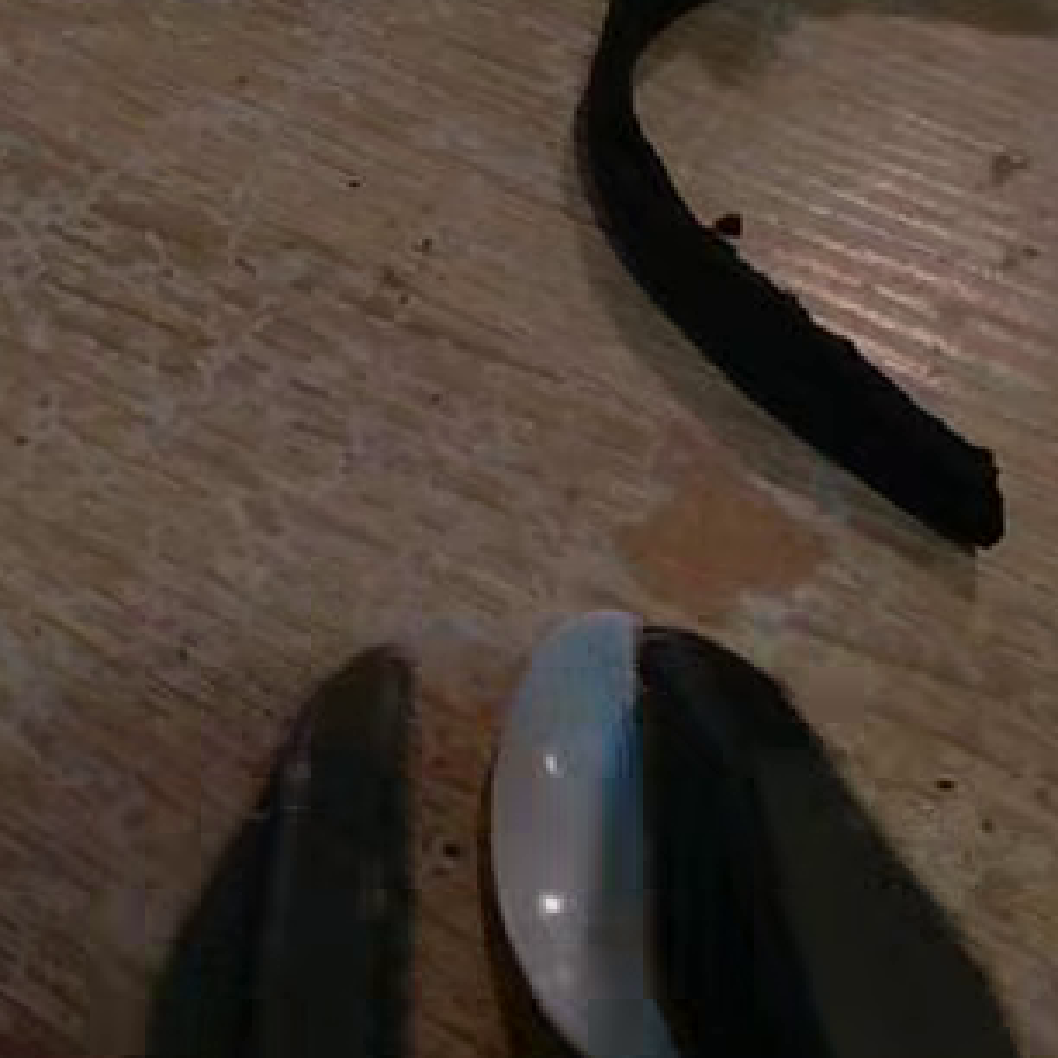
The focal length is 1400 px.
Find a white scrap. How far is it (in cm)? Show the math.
Position in the image: (565, 852)
Opposite edges: (488, 863), (647, 849)
Size in the image = √((647 − 488)² + (863 − 849)²) = 160 px
True size ≈ 1.1 cm
Distance from the camera = focal length × true size / size in the image = 1400 × 1.1 / 160 = 9.6 cm
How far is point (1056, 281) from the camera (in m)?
0.137
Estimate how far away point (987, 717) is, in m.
0.113
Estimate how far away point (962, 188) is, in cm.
14.4
